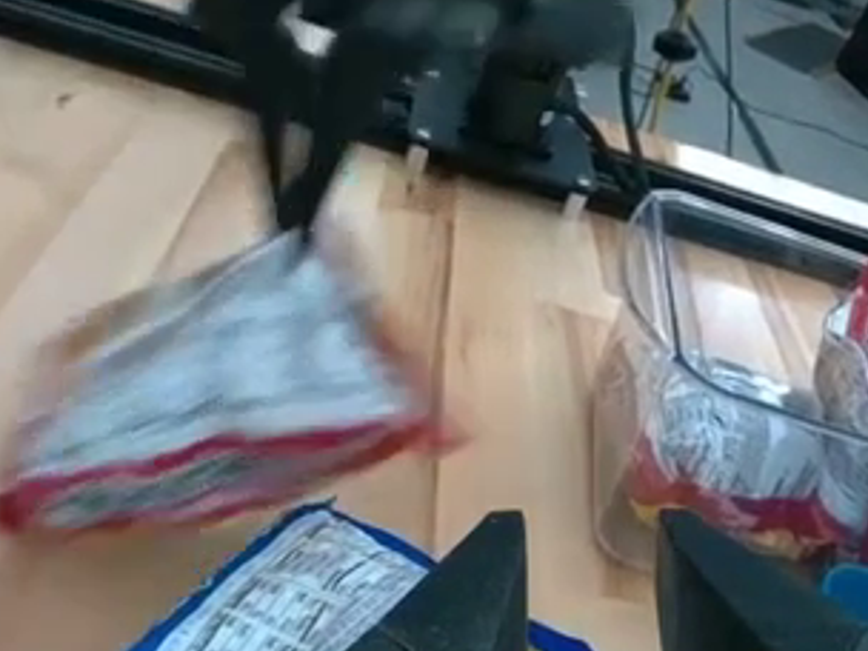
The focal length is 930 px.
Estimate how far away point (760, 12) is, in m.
5.14
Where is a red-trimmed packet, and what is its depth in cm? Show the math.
Pixel: (229, 389)
Edges: (153, 290), (233, 513)
Size in the image = sqrt((233 - 153)^2 + (513 - 290)^2) = 237 px
Real size: about 7.3 cm
Distance from the camera = focal length * real size / size in the image = 930 * 7.3 / 237 = 28.6 cm
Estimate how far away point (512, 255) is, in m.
0.54
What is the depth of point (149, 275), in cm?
41.7
